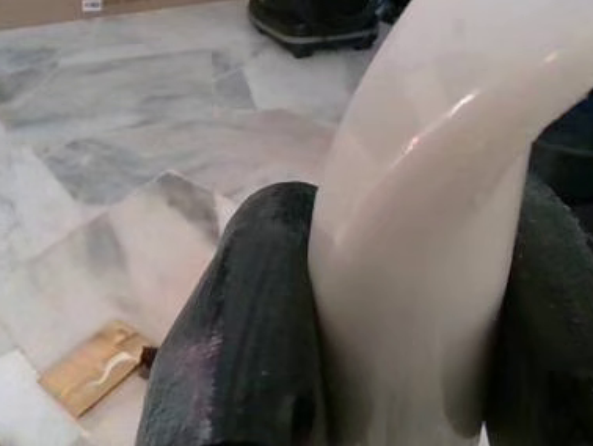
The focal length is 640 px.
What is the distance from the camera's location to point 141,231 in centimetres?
108.8

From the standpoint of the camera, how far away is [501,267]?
6.1cm

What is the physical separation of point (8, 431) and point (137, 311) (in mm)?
232

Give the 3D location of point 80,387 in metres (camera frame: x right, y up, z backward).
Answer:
(-0.286, -0.218, -0.857)

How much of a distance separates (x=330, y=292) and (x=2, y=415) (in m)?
0.904

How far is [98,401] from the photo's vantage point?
2.783ft

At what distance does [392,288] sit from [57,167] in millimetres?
1238

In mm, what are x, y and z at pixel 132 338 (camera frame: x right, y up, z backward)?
(-232, -163, -912)

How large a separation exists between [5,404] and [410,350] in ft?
2.993

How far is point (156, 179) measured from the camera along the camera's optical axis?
118.9 centimetres

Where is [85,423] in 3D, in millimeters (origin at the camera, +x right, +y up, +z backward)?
(-273, -259, -836)

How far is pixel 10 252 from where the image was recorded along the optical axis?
1.044 meters

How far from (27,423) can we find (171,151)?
0.587 metres

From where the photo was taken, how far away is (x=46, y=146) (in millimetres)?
1245

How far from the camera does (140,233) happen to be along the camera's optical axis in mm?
1085

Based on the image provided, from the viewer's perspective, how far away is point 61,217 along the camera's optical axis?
3.630ft

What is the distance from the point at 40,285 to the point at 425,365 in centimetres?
102.1

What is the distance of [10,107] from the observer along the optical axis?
1.336 meters
